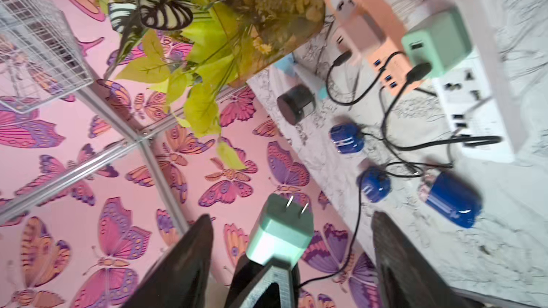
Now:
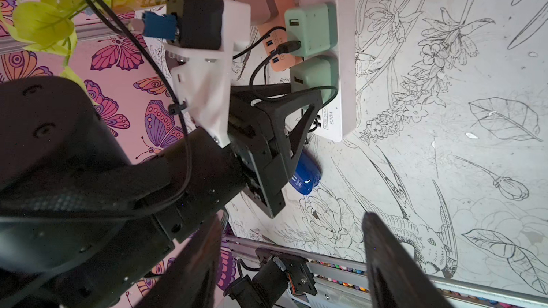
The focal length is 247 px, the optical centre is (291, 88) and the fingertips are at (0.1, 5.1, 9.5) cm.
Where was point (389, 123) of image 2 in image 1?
out of view
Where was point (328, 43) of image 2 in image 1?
[462, 53]
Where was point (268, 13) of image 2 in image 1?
[376, 39]
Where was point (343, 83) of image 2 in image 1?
[494, 92]
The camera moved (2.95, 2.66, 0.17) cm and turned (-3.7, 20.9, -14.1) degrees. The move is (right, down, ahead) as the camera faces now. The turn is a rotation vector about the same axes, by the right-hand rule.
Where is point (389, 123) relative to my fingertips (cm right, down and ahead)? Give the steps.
Same point in image 1: out of view, so can't triangulate
Depth by eye ≈ 27.0 cm
Right of the camera ≈ 10.7 cm
Down from the camera ≈ 3.6 cm
Offset = (right, down, depth) − fingertips = (10.7, 3.6, 27.0) − (0.1, 5.1, 9.5) = (10.6, -1.5, 17.5) cm
Between the fingers? no
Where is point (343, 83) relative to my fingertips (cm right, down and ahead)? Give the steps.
Same point in image 1: (494, 92)
Lens distortion: small
Corrected for the turn = (494, 92) rotated by (3.7, -20.9, 14.1) degrees = (370, 107)
Parallax in x = 370 − 343 = 27 px
Pixels from centre = 370 − 291 = 79 px
Depth = (focal length × move right − pixels from centre × move ahead) / parallax = (247 × 2.95 − 79 × 0.17) / 27 = (728.65 − 13.43) / 27 = 715.22 / 27 = 26.5 cm
Right of the camera = (x − centre x) × depth / focal length = (343 − 291) × 26.5 / 247 = 5.6 cm
Down from the camera = (y − centre y) × depth / focal length = (83 − 88) × 26.5 / 247 = -0.5 cm
Offset = (right, down, depth) − fingertips = (5.6, -0.5, 26.5) − (0.1, 5.1, 9.5) = (5.5, -5.6, 17.0) cm
Between the fingers? no
